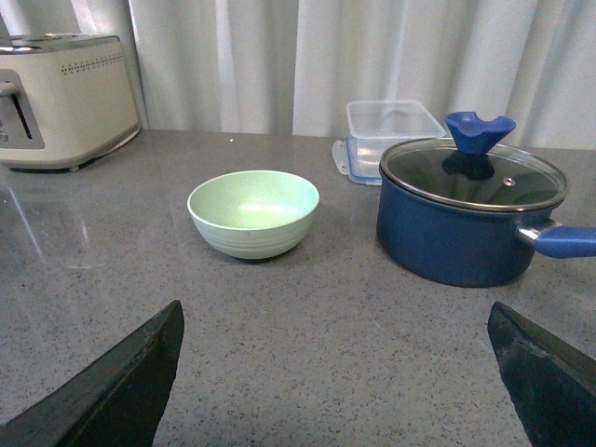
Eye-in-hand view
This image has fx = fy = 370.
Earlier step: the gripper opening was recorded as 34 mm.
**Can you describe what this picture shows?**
A grey countertop holds a pale green bowl, a dark blue pot with a glass lid, a clear plastic container and part of a cream-coloured appliance, with dark gripper fingers in the foreground.

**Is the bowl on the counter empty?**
Yes, the bowl is empty.

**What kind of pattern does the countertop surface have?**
The countertop has a fine speckled pattern.

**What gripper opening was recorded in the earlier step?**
The recorded gripper opening was 34 mm.

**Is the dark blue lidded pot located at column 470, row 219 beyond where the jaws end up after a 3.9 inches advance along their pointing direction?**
Yes.

